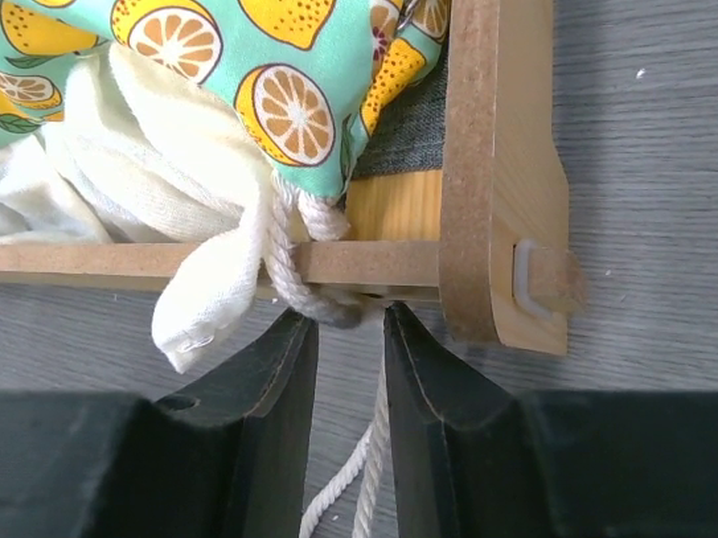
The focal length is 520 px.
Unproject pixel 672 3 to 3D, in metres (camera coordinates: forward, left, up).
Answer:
(0.180, -0.112, 0.095)

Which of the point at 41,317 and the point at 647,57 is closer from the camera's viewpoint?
the point at 647,57

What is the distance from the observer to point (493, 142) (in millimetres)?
86

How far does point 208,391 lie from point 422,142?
70 millimetres

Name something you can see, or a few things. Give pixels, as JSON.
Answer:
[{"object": "knotted tie", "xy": [283, 265]}]

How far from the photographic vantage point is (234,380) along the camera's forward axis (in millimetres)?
88

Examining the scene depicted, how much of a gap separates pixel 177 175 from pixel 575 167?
0.138 m

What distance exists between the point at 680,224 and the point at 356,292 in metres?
0.118

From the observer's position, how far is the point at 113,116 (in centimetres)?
13.3

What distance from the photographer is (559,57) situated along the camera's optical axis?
0.644 ft

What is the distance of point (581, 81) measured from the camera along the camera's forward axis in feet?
0.628

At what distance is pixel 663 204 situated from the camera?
0.172 meters

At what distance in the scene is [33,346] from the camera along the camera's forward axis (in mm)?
325

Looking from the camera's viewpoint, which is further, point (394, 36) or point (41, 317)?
point (41, 317)

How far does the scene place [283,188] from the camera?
4.23 inches

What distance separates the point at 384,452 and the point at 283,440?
0.415 ft

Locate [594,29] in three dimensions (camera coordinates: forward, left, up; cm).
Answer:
(19.2, -8.9, 9.1)

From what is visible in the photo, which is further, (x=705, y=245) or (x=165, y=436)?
(x=705, y=245)
